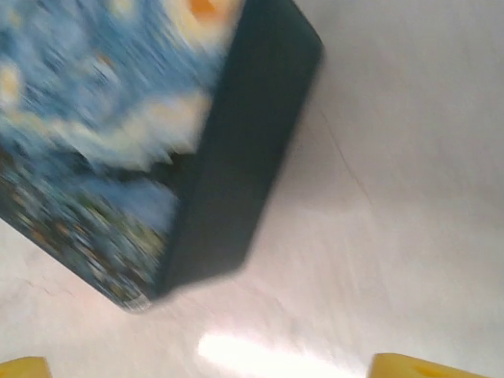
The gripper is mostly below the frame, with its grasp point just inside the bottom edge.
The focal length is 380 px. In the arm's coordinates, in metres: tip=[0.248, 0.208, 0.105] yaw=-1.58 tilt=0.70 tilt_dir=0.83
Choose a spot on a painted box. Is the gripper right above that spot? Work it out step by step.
Painted box: at (120, 127)
Going straight down, the gripper lands at: (319, 304)
Gap right in the picture ≈ -0.048 m
Gap up in the picture ≈ 0.073 m
Picture right, in the arm's axes = (cos(yaw), sin(yaw)) = (cos(-1.58), sin(-1.58)) = (-0.009, -1.000)
Picture up, in the arm's axes = (-sin(yaw), cos(yaw)) = (1.000, -0.009)
Move = gap right × picture right + gap up × picture up = -0.048 × (-0.009, -1.000) + 0.073 × (1.000, -0.009) = (0.073, 0.047) m
Goal = tip + move = (0.248, 0.208) + (0.073, 0.047) = (0.321, 0.255) m
Length of the move = √(0.073² + 0.047²) = 0.087 m
Lined up (within 0.02 m)? 0.087 ≥ 0.02, so no
